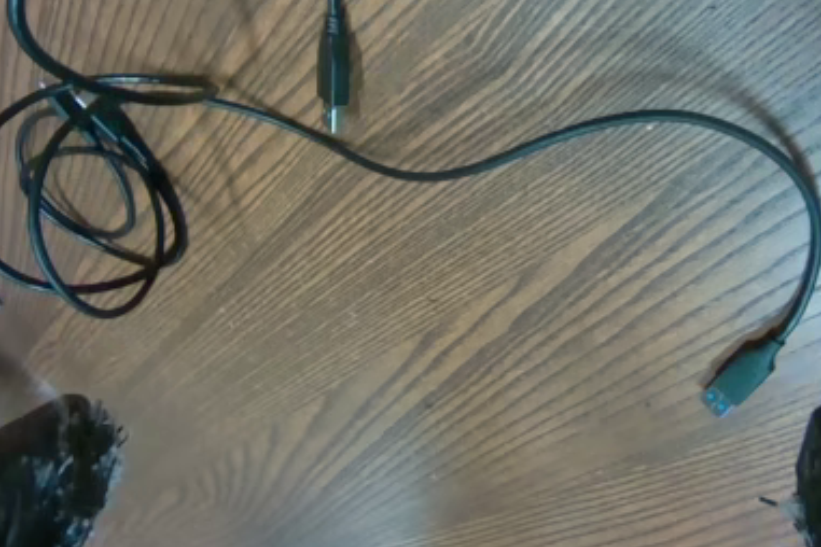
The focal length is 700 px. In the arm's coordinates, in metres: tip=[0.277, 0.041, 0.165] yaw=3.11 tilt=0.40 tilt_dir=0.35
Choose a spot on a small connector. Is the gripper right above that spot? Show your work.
Small connector: at (750, 367)
Going straight down, the gripper lands at: (660, 21)
Offset right in the image ≈ 0.058 m
Offset up in the image ≈ -0.132 m
Image right, in the arm's axes = (cos(yaw), sin(yaw)) = (cos(3.11), sin(3.11)) = (-1.000, 0.032)
Image up, in the arm's axes = (-sin(yaw), cos(yaw)) = (-0.032, -1.000)
Move = offset right × image right + offset up × image up = 0.058 × (-1.000, 0.032) + (-0.132) × (-0.032, -1.000) = (-0.054, 0.134) m
Goal = tip + move = (0.277, 0.041) + (-0.054, 0.134) = (0.223, 0.175) m
Distance to move = √((-0.054)² + 0.134²) = 0.144 m
Lined up (within 0.02 m)? 0.144 ≥ 0.02, so no
